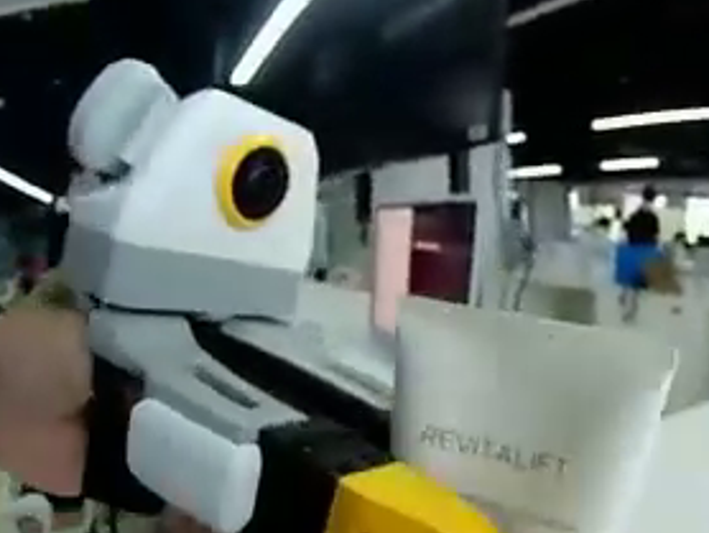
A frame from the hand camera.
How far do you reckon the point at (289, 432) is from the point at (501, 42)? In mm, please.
about 496 millimeters
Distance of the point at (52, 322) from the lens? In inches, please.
about 5.5 inches
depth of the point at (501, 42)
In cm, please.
about 49.9 centimeters
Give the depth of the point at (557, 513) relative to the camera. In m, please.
about 0.083 meters
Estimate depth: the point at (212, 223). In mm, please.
about 151 millimeters
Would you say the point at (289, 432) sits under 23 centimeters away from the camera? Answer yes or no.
yes
